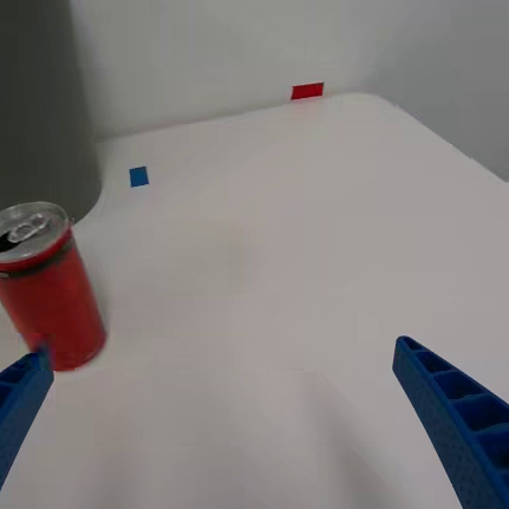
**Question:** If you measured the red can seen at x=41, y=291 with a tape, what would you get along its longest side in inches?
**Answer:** 4.4

